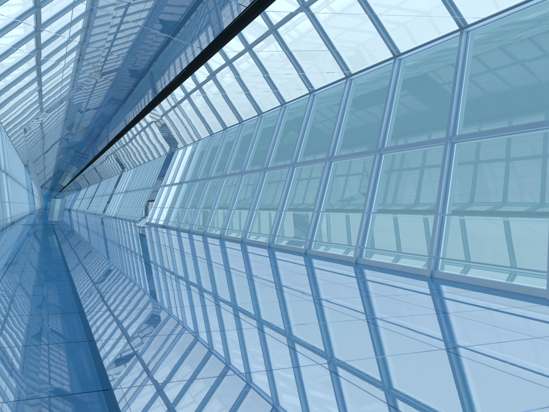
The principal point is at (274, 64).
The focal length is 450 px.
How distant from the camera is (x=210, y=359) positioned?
2.82m

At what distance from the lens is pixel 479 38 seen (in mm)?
56196

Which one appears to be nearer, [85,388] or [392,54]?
[85,388]

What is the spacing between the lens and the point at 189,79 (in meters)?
9.86

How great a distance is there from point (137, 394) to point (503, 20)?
62865mm

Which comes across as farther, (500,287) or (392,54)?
(392,54)

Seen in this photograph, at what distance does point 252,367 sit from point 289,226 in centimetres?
3372

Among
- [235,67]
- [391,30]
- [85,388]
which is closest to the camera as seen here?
[85,388]

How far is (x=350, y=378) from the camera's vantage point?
2567 mm

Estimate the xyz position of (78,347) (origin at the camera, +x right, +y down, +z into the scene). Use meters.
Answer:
(-1.28, 1.85, 2.97)

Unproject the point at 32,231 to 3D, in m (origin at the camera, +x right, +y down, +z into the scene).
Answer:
(-8.29, 5.71, 15.54)

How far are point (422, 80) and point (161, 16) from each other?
48874mm

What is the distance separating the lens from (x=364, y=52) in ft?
32.0

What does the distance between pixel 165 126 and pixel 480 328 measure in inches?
569

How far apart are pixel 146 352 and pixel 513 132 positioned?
614cm

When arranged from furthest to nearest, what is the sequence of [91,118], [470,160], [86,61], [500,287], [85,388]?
[470,160], [91,118], [86,61], [500,287], [85,388]

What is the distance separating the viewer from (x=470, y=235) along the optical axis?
48131 mm

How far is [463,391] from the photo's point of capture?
7.98ft

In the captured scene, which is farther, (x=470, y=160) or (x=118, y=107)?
(x=470, y=160)

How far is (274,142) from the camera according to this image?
606 inches

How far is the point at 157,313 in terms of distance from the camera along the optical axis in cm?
402

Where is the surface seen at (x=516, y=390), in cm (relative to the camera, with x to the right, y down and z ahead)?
(132, 177, 247)

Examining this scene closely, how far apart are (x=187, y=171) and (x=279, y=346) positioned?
21.5 meters
